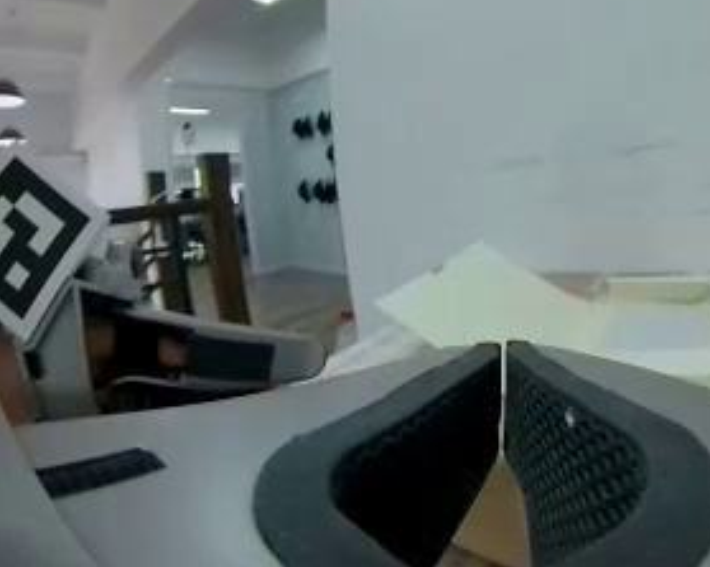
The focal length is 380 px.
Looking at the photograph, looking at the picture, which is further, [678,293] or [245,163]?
[245,163]

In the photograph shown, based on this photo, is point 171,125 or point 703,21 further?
point 171,125

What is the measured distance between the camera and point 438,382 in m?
0.090

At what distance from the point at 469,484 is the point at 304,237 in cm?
501.2

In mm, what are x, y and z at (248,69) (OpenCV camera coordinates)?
(-1524, -2579, 4591)

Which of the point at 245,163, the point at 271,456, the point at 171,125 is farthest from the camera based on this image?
the point at 245,163

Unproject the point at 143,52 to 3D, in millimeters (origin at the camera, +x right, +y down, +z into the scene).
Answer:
(-1872, -1700, 2830)

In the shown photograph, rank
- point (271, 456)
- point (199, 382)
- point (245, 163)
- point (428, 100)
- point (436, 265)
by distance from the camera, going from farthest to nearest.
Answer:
point (245, 163) > point (436, 265) > point (428, 100) > point (199, 382) > point (271, 456)

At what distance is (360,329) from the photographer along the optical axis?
1507mm

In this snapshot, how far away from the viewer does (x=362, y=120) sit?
3.997ft

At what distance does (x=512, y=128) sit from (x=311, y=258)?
4.285 meters

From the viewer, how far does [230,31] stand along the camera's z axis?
175.39 inches

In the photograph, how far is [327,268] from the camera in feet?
15.951

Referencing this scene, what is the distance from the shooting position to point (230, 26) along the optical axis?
4.465m

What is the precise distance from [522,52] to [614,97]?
266mm

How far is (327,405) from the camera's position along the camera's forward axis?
82 mm

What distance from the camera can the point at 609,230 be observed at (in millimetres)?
737

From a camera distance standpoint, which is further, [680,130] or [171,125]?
[171,125]

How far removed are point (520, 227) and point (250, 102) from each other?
4708mm

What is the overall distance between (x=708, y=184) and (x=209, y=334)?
0.863 m

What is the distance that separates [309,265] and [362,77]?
157.19 inches

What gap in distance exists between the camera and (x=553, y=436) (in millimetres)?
79

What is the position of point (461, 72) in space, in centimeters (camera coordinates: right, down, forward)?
(26.2, -55.7, 89.5)
